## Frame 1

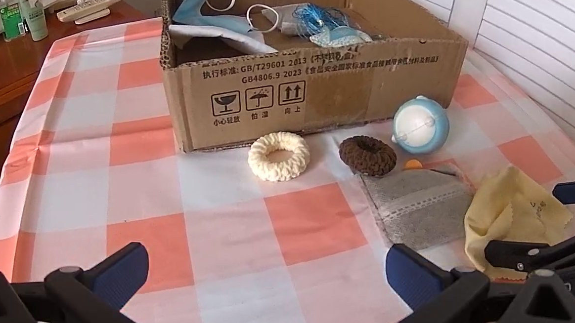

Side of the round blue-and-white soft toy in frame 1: right.
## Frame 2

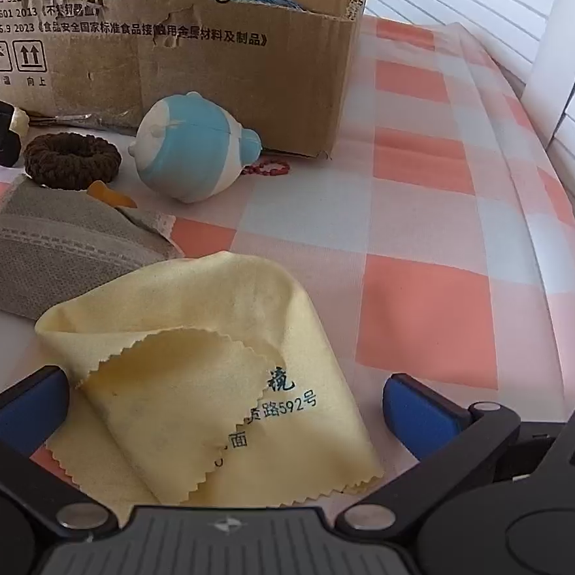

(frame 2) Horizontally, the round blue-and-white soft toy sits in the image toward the left.
